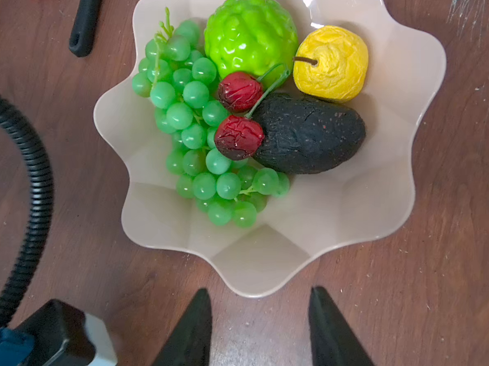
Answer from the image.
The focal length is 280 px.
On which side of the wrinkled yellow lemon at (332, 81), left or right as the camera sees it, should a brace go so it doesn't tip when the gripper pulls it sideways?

Left

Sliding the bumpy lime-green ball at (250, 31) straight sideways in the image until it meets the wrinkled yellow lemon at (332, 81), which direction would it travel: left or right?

Right

